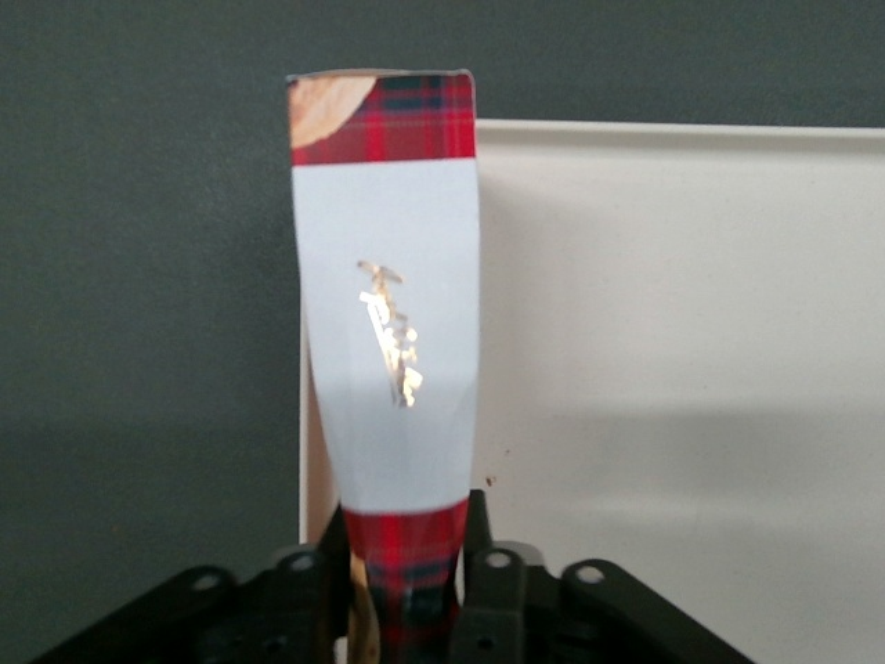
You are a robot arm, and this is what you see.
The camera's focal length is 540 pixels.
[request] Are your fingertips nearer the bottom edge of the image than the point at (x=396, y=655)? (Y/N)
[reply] N
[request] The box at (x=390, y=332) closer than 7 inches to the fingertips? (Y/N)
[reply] Y
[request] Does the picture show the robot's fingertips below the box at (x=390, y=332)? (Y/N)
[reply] Y
